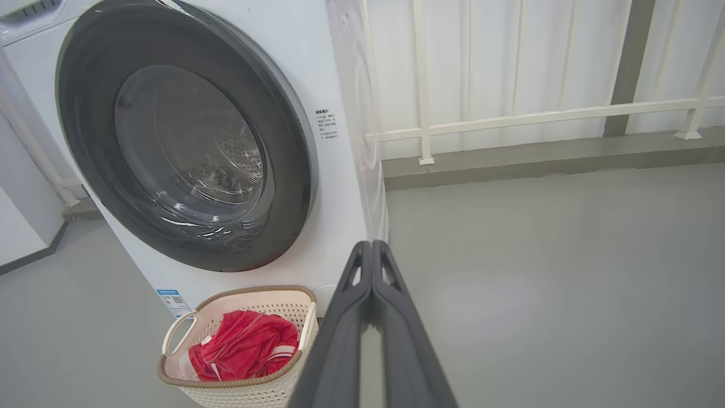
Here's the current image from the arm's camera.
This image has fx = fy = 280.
[request] I'd like the distance from the camera to the surface at <403, 62>.
A: 1014 centimeters B: 256 centimeters C: 129 centimeters D: 509 centimeters
[reply] C
[request] The surface at <175, 38> from the surface at <404, 67>, distance?
A: 29 centimeters B: 113 centimeters C: 57 centimeters
[reply] B
[request] Is the surface at <404, 67> farther from the camera than the surface at <186, 123>?
A: No B: Yes
[reply] B
[request] Estimate how far from the lens the surface at <425, 25> is.
A: 121 centimeters B: 44 centimeters C: 62 centimeters D: 86 centimeters
[reply] A
[request] How far from the camera would you say the surface at <518, 328> is?
A: 291 centimeters B: 63 centimeters C: 136 centimeters
[reply] B
[request] Of the surface at <466, 394> and the surface at <175, 38>, which has the smaller depth?
A: the surface at <175, 38> B: the surface at <466, 394>
[reply] A
